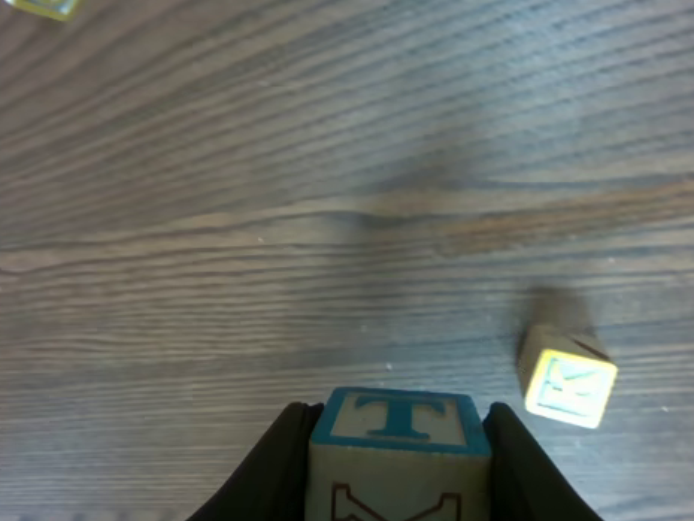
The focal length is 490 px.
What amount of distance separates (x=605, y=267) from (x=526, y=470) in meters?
0.164

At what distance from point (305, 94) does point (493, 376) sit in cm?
15.6

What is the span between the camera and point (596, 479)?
0.227 metres

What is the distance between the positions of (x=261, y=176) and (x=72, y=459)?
0.207 m

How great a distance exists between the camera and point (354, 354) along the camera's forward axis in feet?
0.787

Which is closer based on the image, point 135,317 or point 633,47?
point 633,47

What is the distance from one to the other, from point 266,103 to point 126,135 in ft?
0.237

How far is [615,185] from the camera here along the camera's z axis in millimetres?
195

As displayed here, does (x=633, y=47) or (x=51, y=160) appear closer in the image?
(x=633, y=47)

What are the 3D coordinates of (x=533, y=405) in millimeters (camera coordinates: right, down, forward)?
(77, 60, 194)

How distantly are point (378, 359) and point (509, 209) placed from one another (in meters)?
0.095

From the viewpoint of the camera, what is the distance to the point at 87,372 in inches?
10.92

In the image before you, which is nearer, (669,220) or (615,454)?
(669,220)

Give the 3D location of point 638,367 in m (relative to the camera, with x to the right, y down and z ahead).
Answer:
(0.133, 0.049, 0.210)

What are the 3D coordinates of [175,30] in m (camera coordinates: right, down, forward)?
(-0.076, -0.103, 0.222)

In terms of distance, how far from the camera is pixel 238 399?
26.1 centimetres

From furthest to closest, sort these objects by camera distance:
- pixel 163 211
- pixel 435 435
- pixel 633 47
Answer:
pixel 163 211 → pixel 633 47 → pixel 435 435

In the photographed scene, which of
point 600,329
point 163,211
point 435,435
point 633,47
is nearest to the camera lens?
point 435,435

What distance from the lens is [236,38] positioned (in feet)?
0.712

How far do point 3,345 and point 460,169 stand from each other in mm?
268

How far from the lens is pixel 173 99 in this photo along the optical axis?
230 millimetres

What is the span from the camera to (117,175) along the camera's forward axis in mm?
245

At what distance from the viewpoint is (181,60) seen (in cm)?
22.5
